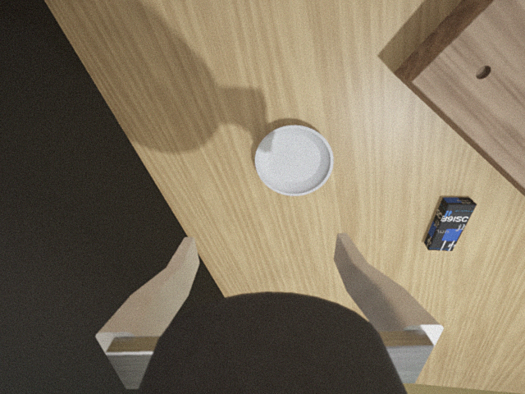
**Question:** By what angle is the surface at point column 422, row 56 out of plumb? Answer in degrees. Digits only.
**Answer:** 0

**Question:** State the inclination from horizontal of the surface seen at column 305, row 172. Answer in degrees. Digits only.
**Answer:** 0

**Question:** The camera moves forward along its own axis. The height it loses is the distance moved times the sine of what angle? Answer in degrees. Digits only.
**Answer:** 54

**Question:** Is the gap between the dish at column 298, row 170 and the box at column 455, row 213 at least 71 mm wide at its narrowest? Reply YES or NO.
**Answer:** YES.

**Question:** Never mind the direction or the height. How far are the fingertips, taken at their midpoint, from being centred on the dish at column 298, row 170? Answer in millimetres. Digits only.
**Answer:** 10

